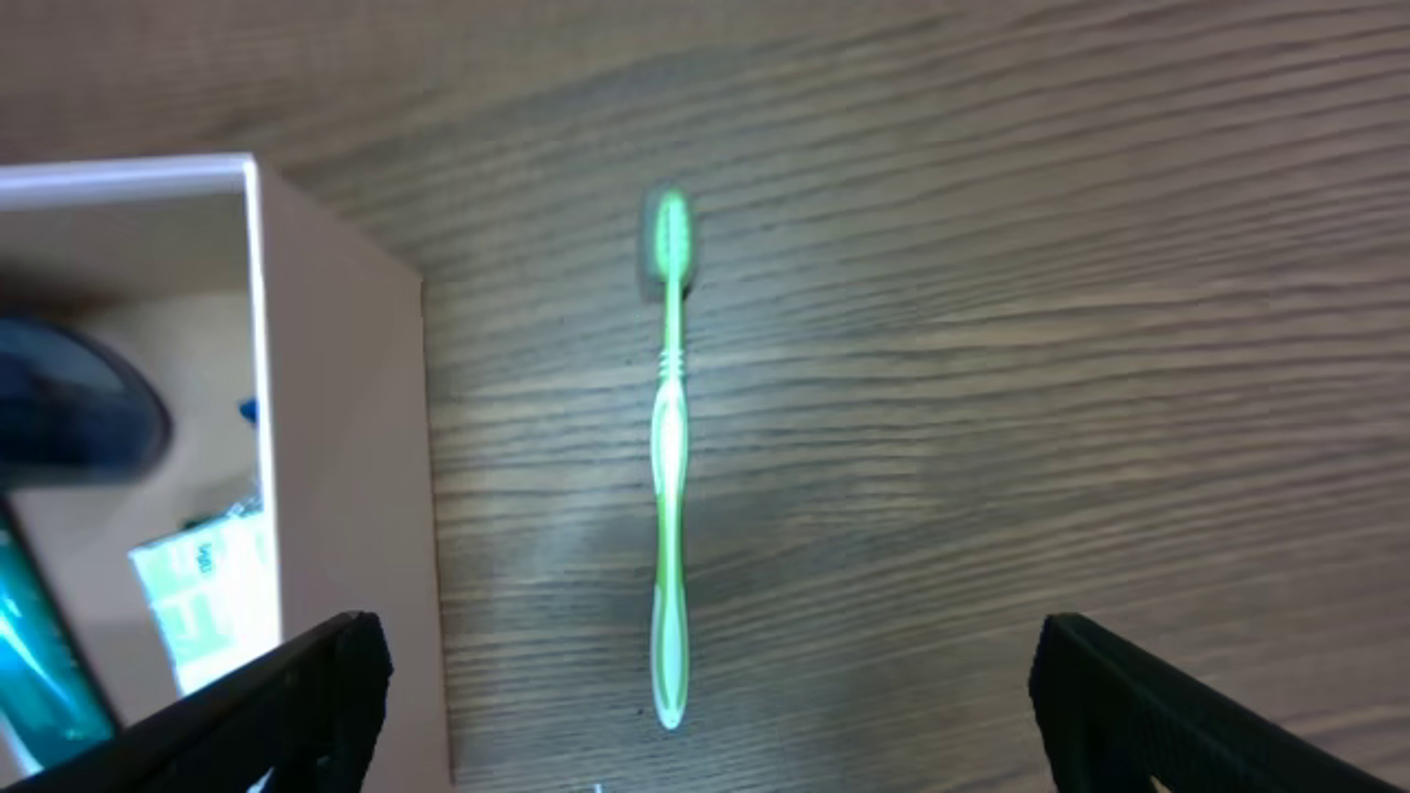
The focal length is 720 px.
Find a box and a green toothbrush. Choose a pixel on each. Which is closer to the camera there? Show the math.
Box: pixel (172, 254), depth ~ 21.3 cm
Green toothbrush: pixel (668, 252), depth ~ 24.8 cm
Compare the depths: 21.3 < 24.8
Answer: box
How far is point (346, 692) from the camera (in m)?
0.09
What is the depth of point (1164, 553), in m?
0.26
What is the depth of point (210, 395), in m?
0.26
